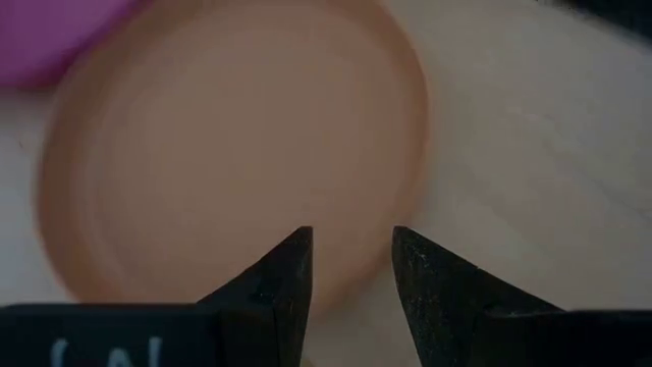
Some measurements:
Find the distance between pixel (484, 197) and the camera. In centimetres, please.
Around 13.5 centimetres.
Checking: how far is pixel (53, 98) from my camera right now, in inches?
Maybe 7.8 inches.
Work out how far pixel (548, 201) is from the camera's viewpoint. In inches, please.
I'd say 5.1 inches.
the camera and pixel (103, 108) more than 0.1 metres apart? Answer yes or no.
Yes.
